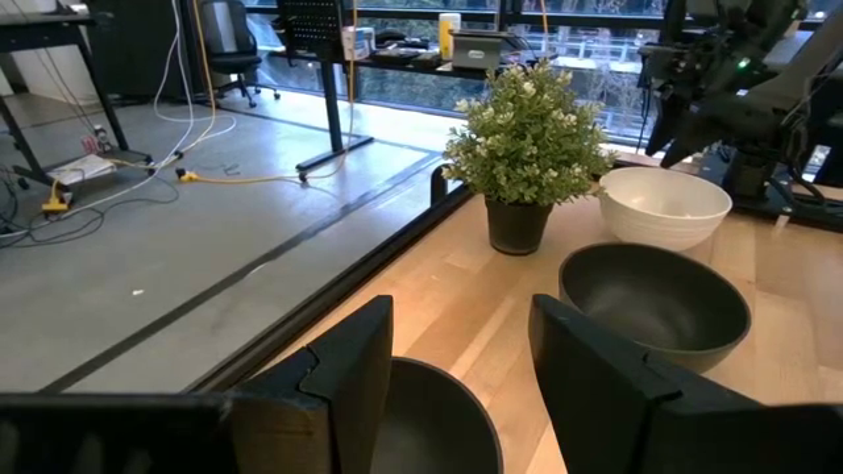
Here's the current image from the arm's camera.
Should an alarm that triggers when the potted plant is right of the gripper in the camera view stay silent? no
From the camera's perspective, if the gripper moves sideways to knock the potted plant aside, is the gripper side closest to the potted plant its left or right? right
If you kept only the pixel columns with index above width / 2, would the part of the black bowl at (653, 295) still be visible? yes
